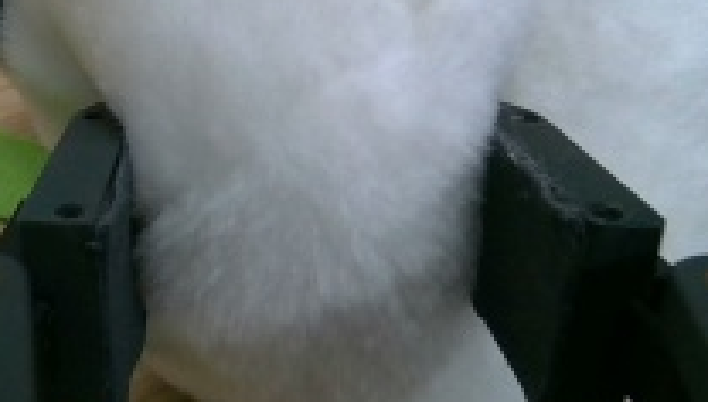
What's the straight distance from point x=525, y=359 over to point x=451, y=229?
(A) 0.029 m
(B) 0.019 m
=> B
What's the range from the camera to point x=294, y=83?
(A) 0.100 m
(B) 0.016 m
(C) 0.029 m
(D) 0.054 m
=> A
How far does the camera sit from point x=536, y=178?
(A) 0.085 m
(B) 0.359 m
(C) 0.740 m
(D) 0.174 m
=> A
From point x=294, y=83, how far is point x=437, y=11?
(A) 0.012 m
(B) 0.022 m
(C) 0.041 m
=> B
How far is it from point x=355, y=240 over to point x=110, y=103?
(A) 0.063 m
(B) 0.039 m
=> B
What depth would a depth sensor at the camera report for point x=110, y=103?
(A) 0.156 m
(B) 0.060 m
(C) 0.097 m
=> C
